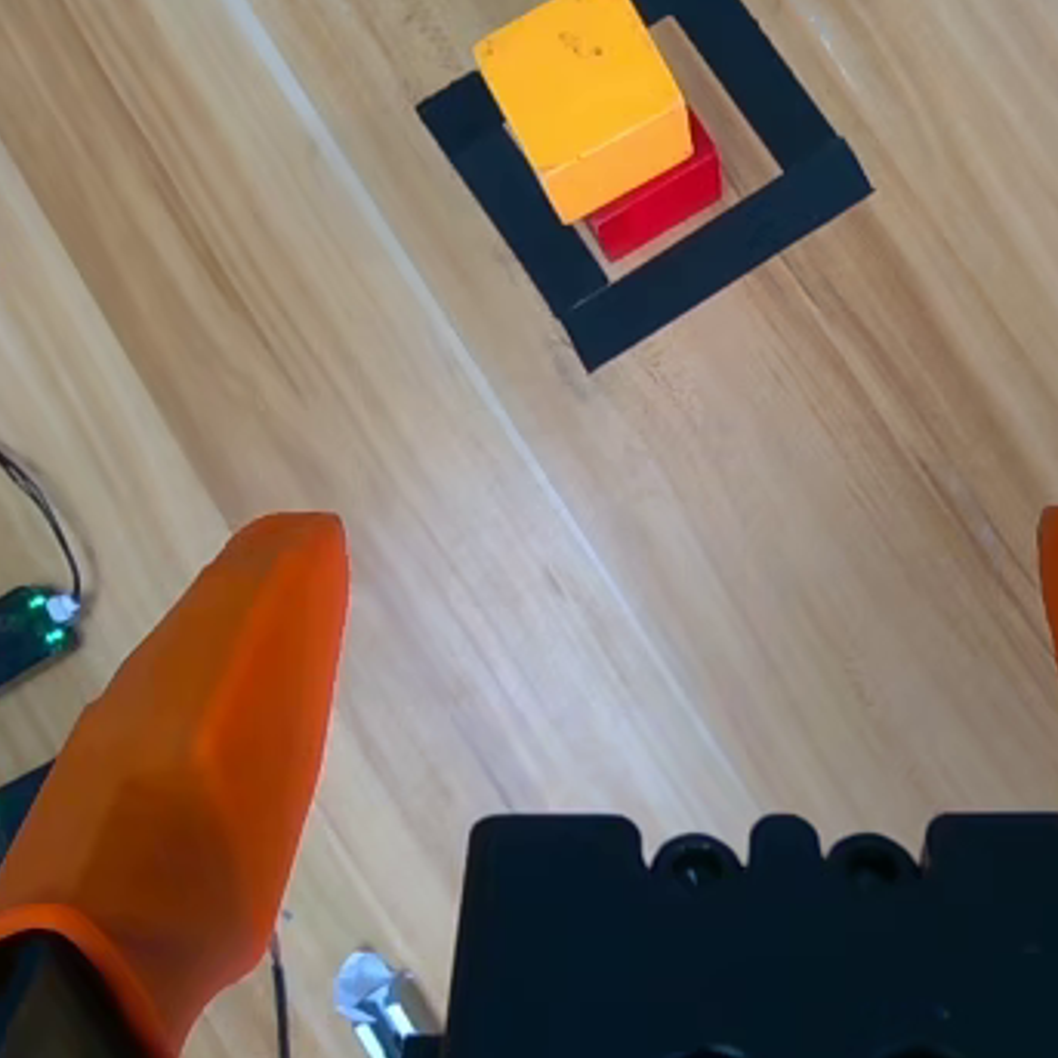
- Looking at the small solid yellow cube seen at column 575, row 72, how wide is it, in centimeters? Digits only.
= 4.0
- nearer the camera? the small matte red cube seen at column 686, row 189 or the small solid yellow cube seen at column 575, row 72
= small solid yellow cube
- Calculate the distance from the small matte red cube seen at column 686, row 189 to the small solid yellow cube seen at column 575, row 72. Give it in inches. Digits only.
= 2.4
